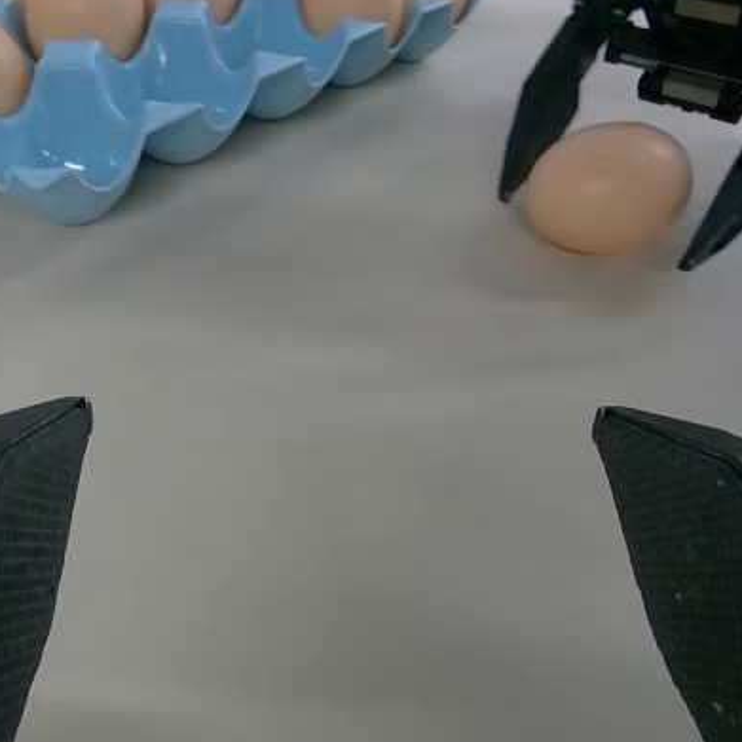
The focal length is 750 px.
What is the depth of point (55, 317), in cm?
19.8
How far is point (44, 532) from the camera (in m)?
0.084
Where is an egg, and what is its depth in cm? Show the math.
Position in the image: (610, 186)
Edges: (526, 187), (691, 187)
Apparent size = 691 - 526 = 165 px
Physical size ≈ 4.3 cm
Distance = focal length × physical size / apparent size = 750 × 4.3 / 165 = 19.5 cm
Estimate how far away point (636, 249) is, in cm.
22.5
